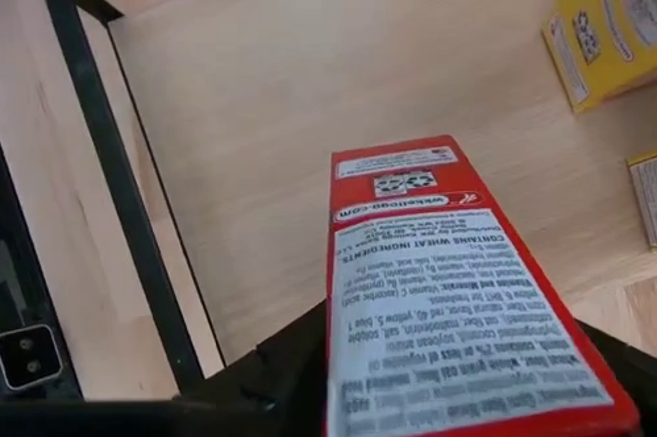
- gripper tip distance to the red cereal box @ 449,290 (mm): 33
